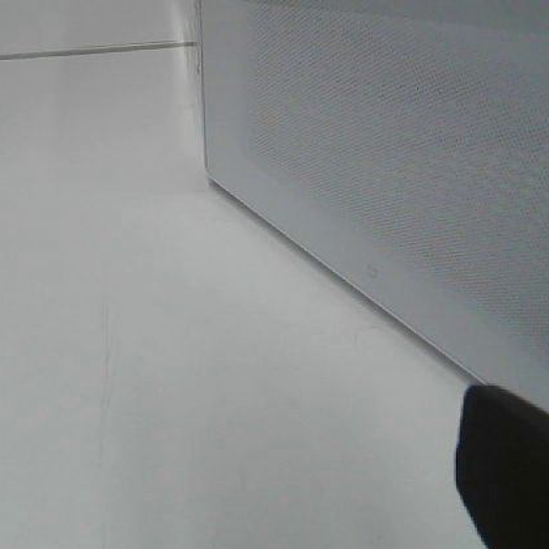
Aligning the TCP with the white microwave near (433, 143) requires a shift to the right.
Along the camera's viewing axis, the white microwave is 13.4 inches out.
The vertical component of the white microwave's offset from the gripper axis, in the wrist image, is 0.8 inches up.
